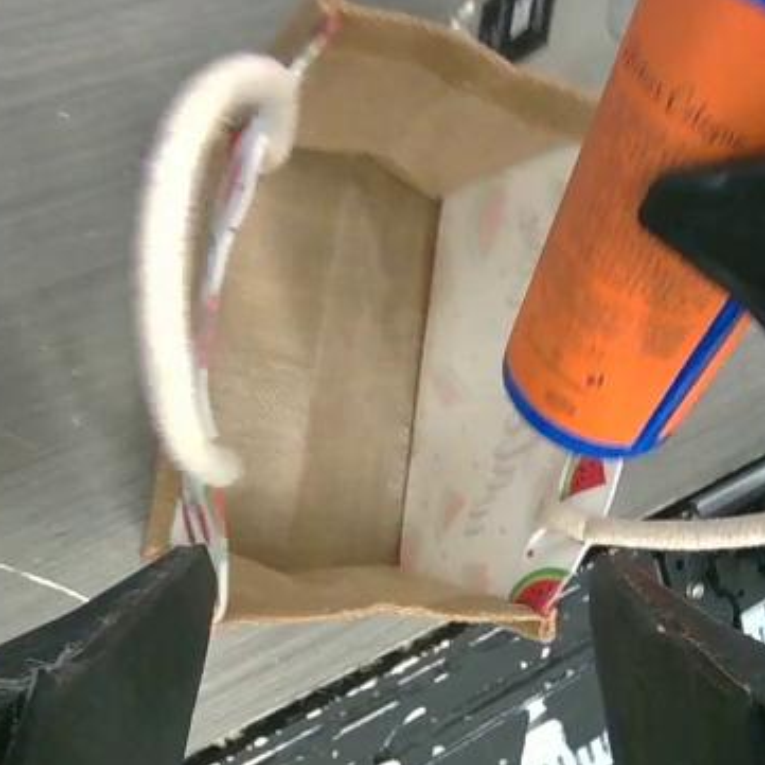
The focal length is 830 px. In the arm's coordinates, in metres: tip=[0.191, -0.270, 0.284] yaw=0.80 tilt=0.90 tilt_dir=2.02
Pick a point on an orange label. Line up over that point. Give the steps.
Orange label: pixel (719, 77)
Going straight down, the gripper lands at: (181, 478)
Gap right in the image ≈ 0.054 m
Gap up in the image ≈ 0.089 m
Image right, in the arm's axes = (cos(yaw), sin(yaw)) = (cos(0.80), sin(0.80)) = (0.697, 0.717)
Image up, in the arm's axes = (-sin(yaw), cos(yaw)) = (-0.717, 0.697)
Move = gap right × image right + gap up × image up = 0.054 × (0.697, 0.717) + 0.089 × (-0.717, 0.697) = (-0.026, 0.101) m
New position = tip + move = (0.191, -0.270) + (-0.026, 0.101) = (0.165, -0.169) m
Distance to move = √((-0.026)² + 0.101²) = 0.104 m
Already lined up (within 0.02 m)? 0.104 ≥ 0.02, so no
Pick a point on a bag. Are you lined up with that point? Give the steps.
Bag: pixel (414, 115)
Going straight down, the gripper lands at: (181, 478)
Gap right in the image ≈ 0.080 m
Gap up in the image ≈ 0.153 m
Image right, in the arm's axes = (cos(yaw), sin(yaw)) = (cos(0.80), sin(0.80)) = (0.697, 0.717)
Image up, in the arm's axes = (-sin(yaw), cos(yaw)) = (-0.717, 0.697)
Move = gap right × image right + gap up × image up = 0.080 × (0.697, 0.717) + 0.153 × (-0.717, 0.697) = (-0.054, 0.164) m
New position = tip + move = (0.191, -0.270) + (-0.054, 0.164) = (0.137, -0.106) m
Distance to move = √((-0.054)² + 0.164²) = 0.173 m
Lined up (within 0.02 m)? 0.173 ≥ 0.02, so no
